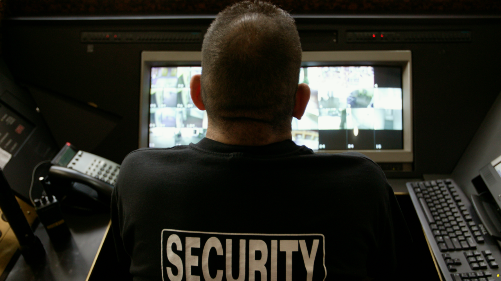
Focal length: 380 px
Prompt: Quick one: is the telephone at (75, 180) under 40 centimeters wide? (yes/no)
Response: Yes

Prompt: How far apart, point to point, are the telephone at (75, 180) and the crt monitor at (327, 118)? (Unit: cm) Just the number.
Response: 64.1

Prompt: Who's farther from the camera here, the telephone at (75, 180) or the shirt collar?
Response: telephone

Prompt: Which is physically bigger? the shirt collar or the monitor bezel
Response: monitor bezel

